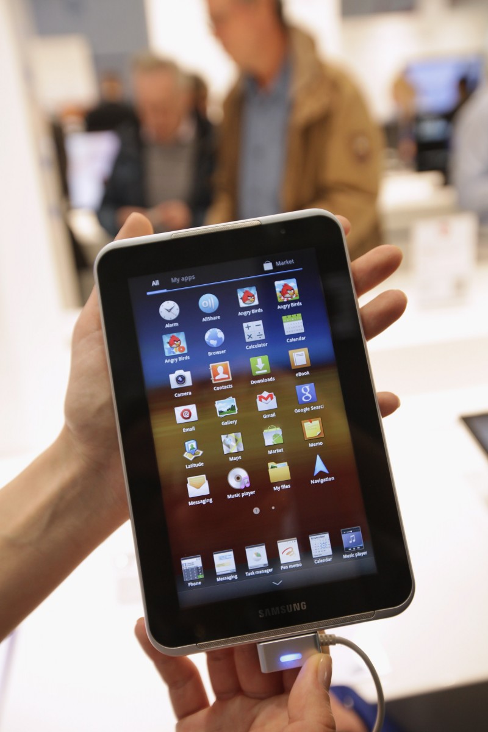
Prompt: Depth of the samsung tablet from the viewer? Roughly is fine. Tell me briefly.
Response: Approximately 41 centimetres.

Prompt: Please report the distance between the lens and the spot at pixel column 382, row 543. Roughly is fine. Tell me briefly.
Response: Roughly 40 centimetres.

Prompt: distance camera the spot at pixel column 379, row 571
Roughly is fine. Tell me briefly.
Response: Roughly 40 centimetres from the viewpoint.

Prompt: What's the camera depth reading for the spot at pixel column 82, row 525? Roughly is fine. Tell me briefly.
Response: Estimated at 44 centimetres.

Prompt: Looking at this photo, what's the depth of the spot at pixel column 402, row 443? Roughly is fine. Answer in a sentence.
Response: I'd say 55 centimetres.

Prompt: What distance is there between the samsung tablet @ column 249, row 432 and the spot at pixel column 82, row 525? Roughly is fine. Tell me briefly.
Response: About 10 centimetres apart.

